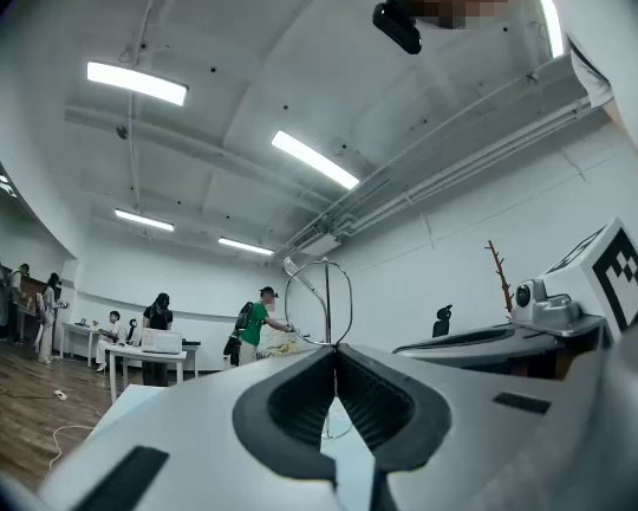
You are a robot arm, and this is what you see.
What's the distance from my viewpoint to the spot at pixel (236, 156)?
251.0 centimetres
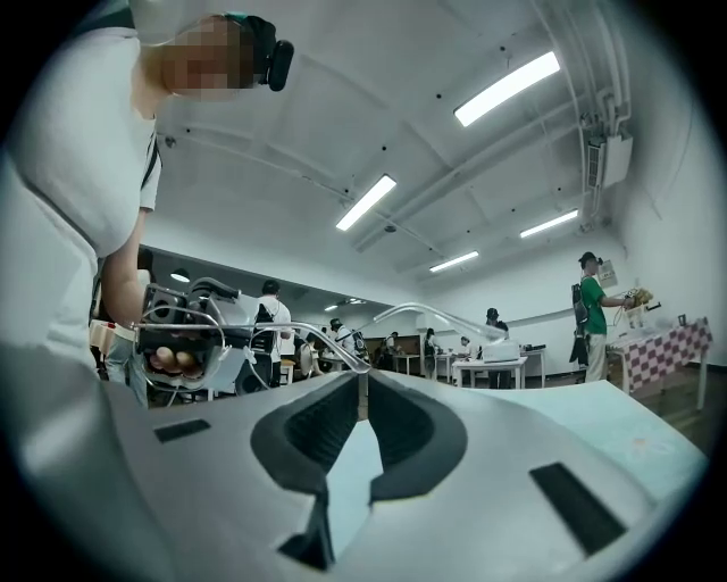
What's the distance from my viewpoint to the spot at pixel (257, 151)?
220.4 centimetres
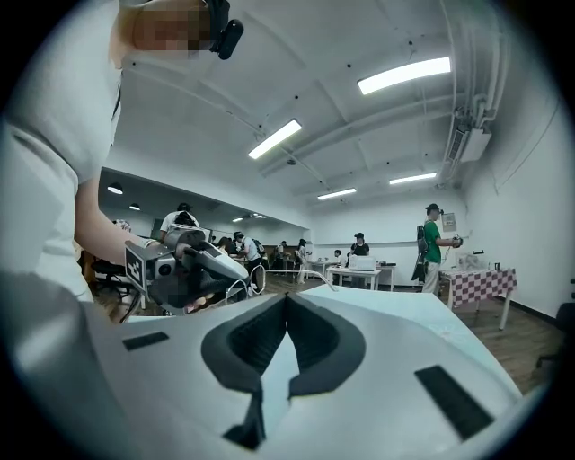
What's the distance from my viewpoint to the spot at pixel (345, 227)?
484.3 centimetres
